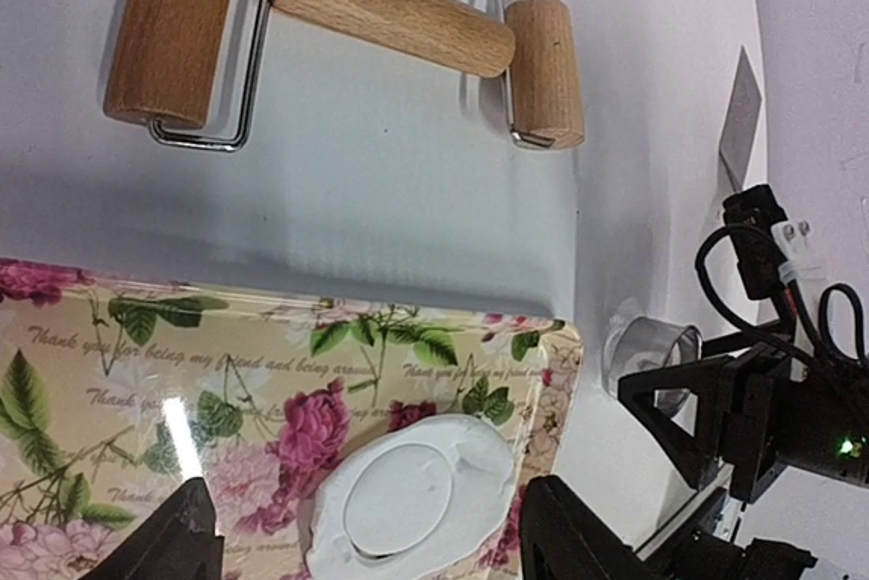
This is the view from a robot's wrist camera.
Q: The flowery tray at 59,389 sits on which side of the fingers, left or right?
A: left
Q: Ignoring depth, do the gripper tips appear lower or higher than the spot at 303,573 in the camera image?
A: higher
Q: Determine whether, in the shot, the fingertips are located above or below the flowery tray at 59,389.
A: below
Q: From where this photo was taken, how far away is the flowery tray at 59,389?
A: about 0.132 m
